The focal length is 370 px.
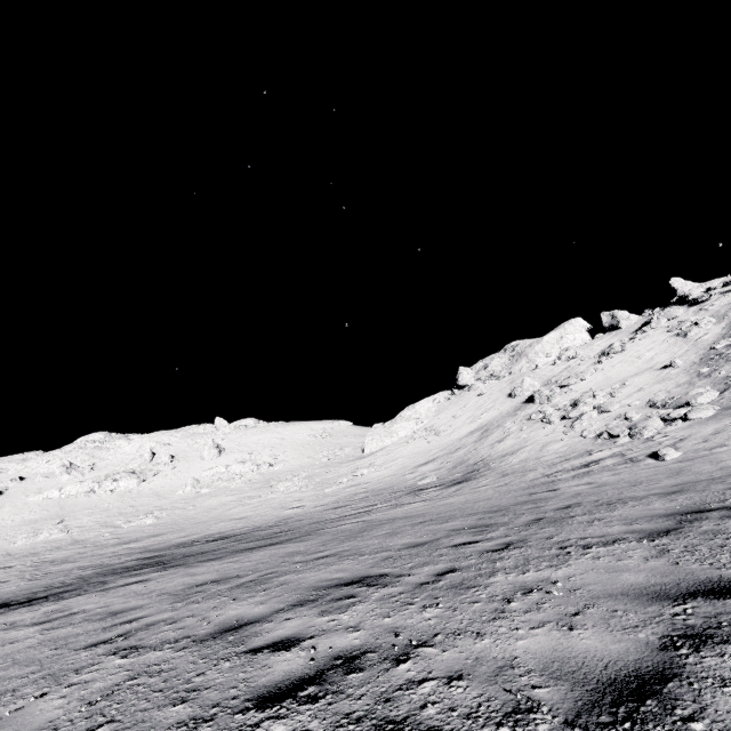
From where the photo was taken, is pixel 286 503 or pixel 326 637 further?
pixel 286 503

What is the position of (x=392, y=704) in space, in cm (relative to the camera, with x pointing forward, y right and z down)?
(227, 17, 210)

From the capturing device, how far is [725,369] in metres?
20.9

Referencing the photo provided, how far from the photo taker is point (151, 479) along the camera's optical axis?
47.2 m

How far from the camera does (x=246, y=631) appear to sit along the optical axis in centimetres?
421

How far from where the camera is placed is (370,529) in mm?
12039

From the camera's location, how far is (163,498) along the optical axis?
41.0 m

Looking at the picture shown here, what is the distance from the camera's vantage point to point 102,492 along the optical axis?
43500mm

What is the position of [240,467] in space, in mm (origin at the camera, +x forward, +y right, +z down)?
(46594, -15944, 13032)

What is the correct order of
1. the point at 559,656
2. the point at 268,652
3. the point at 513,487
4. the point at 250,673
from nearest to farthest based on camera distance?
the point at 559,656 → the point at 250,673 → the point at 268,652 → the point at 513,487

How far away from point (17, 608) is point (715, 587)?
52.5 ft

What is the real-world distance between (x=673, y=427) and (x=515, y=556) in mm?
17900

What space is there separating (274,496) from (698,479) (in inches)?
1318

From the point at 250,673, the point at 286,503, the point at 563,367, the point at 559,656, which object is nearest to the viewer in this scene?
the point at 559,656

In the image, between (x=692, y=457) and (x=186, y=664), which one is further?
(x=692, y=457)

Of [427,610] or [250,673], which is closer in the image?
[250,673]

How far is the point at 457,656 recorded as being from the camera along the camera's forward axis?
2.69 meters

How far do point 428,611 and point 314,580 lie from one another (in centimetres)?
288

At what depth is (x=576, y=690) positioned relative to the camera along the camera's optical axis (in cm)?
208

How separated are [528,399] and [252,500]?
29163 mm

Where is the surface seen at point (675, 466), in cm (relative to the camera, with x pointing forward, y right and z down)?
(1232, 1045, 341)

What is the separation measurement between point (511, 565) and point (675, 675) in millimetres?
2711

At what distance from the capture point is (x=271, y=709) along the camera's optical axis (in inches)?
97.8
